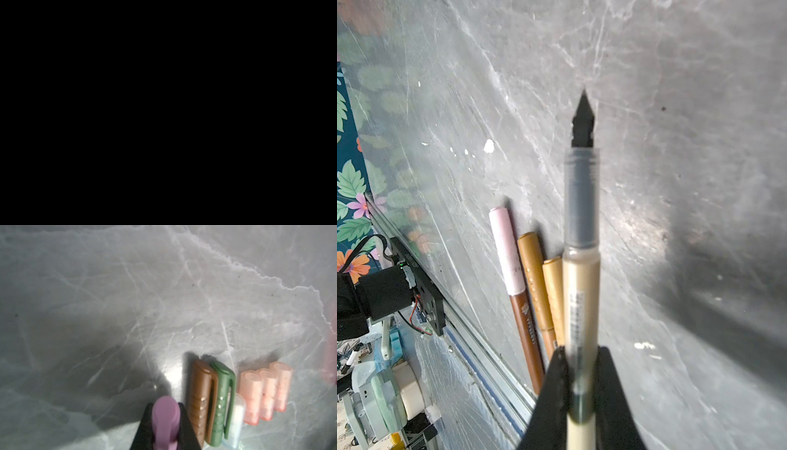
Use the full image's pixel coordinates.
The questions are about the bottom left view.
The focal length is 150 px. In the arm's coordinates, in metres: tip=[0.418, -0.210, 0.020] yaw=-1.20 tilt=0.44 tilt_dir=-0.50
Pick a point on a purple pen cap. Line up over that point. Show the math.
Purple pen cap: at (166, 414)
Spot straight below the gripper: (165, 413)
Offset right in the image ≈ -0.005 m
Offset up in the image ≈ 0.014 m
Image right, in the arm's axes = (cos(yaw), sin(yaw)) = (cos(-1.20), sin(-1.20)) = (0.362, -0.932)
Image up, in the arm's axes = (-sin(yaw), cos(yaw)) = (0.932, 0.362)
Move = offset right * image right + offset up * image up = -0.005 * (0.362, -0.932) + 0.014 * (0.932, 0.362) = (0.011, 0.010) m
Target = tip + move = (0.418, -0.210) + (0.011, 0.010) = (0.429, -0.200) m
Distance to move = sqrt(0.011^2 + 0.010^2) = 0.015 m
Lined up before moving (within 0.02 m)? 0.015 < 0.02, so yes
